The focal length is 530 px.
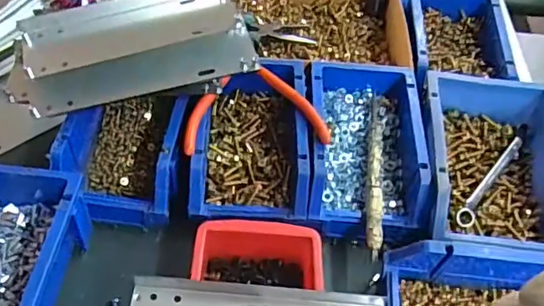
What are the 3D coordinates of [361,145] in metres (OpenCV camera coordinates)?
(0.086, -0.007, 0.512)

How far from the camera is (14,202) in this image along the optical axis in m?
0.446

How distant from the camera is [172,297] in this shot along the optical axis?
37.9 centimetres

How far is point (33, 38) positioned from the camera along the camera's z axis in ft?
1.449

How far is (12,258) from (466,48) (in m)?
0.513

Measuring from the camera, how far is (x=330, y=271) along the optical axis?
46.6cm

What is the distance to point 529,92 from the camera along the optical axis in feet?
1.734

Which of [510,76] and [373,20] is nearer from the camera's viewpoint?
[510,76]

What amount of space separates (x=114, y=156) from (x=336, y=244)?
8.68 inches

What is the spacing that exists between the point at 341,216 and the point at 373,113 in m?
0.121

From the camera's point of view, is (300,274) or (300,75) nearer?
(300,274)

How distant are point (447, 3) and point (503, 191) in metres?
0.249

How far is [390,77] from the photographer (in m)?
0.538

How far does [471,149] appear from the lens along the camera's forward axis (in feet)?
1.740

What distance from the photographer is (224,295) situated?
38.7 centimetres

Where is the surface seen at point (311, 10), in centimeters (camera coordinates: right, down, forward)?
(4.9, -17.7, 66.1)

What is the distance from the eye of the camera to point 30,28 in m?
0.441

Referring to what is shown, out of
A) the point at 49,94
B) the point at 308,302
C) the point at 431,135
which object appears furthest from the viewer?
the point at 431,135

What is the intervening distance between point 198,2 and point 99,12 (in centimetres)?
8.9

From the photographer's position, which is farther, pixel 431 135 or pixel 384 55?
pixel 384 55

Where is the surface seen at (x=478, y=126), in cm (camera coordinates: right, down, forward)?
(20.4, -2.6, 53.5)

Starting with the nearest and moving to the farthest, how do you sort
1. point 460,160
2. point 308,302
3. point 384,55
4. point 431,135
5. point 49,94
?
1. point 308,302
2. point 49,94
3. point 431,135
4. point 460,160
5. point 384,55

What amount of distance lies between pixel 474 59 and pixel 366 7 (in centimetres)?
14.7
